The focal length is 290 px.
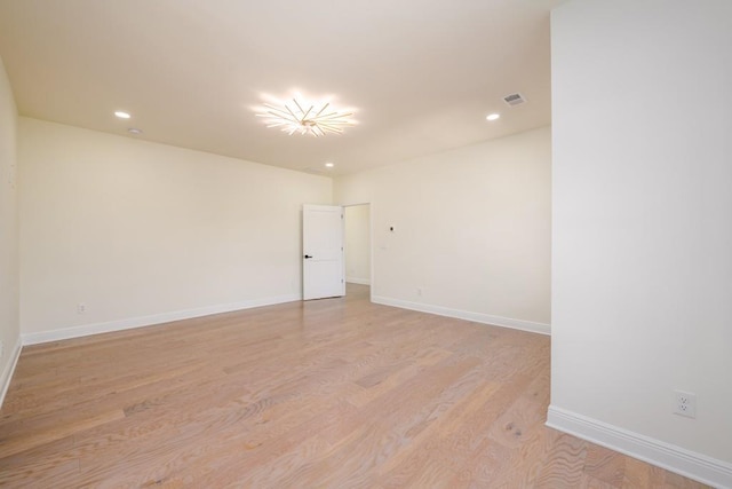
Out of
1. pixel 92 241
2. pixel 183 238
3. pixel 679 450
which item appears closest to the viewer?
pixel 679 450

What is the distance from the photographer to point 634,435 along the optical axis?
1682mm

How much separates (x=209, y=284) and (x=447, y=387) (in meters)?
4.28

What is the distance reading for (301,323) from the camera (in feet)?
14.6

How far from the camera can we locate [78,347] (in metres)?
3.48

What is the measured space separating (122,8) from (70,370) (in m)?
3.23

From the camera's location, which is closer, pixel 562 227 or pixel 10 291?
pixel 562 227

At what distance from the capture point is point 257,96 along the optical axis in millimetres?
2992

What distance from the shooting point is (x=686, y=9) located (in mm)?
1542

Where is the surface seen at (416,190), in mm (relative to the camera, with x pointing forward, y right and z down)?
(5305, 930, -982)

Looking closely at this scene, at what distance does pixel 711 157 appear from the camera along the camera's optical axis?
147cm

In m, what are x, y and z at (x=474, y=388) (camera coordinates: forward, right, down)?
(2.47, 0.92, 1.23)

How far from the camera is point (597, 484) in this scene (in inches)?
58.4

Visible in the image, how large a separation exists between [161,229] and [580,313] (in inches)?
210

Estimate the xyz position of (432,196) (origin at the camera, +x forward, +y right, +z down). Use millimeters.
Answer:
(5078, 1170, -840)

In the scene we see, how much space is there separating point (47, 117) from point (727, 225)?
6.21 m

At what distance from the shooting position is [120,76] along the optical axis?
8.63ft

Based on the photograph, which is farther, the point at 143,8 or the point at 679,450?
the point at 143,8

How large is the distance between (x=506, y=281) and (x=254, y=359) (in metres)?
3.51

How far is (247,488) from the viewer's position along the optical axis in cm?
147

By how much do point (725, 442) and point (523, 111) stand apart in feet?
10.5

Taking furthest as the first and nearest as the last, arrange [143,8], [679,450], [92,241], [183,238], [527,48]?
[183,238], [92,241], [527,48], [143,8], [679,450]

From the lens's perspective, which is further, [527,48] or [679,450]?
[527,48]
